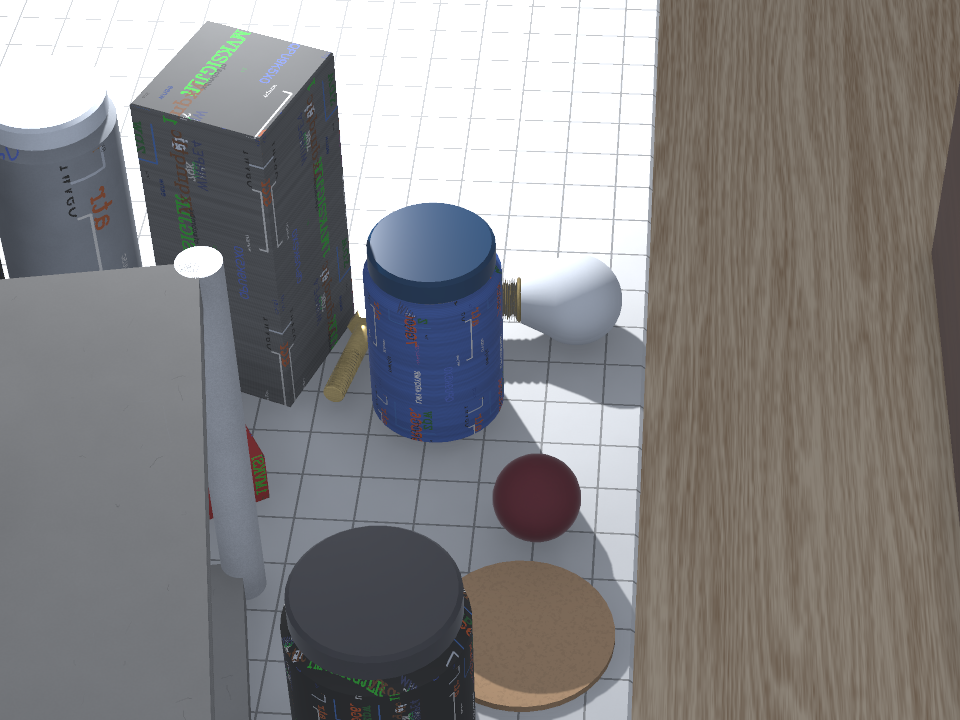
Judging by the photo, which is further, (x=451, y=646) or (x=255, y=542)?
(x=255, y=542)

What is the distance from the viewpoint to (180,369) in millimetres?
887

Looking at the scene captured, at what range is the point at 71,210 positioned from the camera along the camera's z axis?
3.823 feet

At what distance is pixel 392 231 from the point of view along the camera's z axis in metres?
1.100

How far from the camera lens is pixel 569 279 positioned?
3.845 feet

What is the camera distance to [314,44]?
1.416m

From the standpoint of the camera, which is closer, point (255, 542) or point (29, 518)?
point (29, 518)

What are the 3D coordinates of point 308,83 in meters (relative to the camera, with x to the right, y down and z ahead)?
(-0.086, -0.138, 1.079)

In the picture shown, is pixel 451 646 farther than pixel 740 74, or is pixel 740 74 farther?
pixel 740 74

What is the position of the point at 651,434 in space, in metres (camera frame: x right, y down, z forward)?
(0.166, 0.072, 2.092)

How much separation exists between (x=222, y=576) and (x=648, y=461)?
104.2 cm

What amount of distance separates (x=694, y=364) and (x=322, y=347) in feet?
3.333

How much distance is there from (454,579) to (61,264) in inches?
14.95

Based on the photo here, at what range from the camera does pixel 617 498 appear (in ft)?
3.676

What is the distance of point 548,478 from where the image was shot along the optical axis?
1073 mm

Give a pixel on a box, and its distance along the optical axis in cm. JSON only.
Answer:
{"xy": [254, 193], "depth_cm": 107.3}

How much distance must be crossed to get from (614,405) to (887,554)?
874 mm

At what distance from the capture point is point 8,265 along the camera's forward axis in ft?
3.983

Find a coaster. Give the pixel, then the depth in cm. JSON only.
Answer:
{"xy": [536, 635], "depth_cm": 105.1}
